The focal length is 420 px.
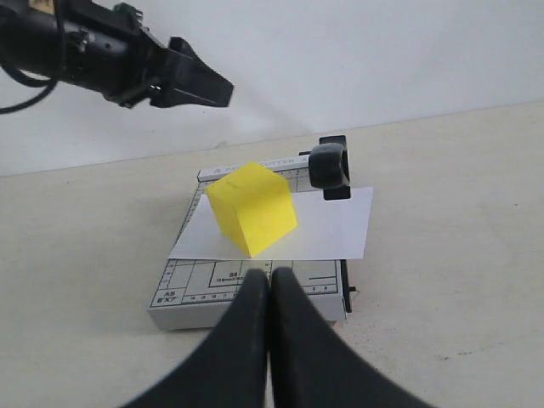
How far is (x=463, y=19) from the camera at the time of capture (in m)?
0.556

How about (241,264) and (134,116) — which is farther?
(134,116)

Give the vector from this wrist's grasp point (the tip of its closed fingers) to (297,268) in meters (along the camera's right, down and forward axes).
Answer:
(0.026, 0.045, 0.268)

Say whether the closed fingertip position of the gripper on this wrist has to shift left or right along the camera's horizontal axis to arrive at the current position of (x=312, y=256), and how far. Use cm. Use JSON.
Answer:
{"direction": "right", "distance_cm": 4.0}

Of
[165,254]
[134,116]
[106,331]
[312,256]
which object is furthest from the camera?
[134,116]

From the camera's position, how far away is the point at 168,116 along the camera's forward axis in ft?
2.261

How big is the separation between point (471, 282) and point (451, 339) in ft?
0.214

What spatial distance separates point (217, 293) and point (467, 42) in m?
0.471

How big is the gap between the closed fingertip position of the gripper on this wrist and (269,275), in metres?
0.244

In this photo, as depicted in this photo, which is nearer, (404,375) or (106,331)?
(404,375)

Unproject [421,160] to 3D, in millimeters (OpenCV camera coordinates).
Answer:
(199, -33, 557)

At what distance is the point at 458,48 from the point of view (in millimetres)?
580

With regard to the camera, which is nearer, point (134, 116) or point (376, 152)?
point (376, 152)

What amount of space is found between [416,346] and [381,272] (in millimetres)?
85

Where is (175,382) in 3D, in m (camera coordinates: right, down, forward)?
(-0.015, 0.031, 0.065)

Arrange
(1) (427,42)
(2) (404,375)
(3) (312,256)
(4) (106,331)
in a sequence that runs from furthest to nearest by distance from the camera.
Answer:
(1) (427,42), (4) (106,331), (3) (312,256), (2) (404,375)

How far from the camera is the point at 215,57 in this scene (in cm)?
61.9

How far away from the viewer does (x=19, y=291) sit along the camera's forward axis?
514mm

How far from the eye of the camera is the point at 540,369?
0.305 metres

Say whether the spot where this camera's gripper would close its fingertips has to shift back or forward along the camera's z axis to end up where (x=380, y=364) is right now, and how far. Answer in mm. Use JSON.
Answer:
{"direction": "forward", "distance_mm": 216}

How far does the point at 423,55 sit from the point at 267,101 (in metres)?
0.234

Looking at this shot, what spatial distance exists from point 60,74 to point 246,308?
284 mm

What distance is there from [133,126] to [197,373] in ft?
2.257

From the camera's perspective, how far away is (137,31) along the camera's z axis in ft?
1.067

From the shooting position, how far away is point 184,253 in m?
0.444

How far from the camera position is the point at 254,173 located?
425 millimetres

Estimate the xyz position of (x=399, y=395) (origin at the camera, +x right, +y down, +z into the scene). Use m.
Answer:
(0.019, 0.031, 0.062)
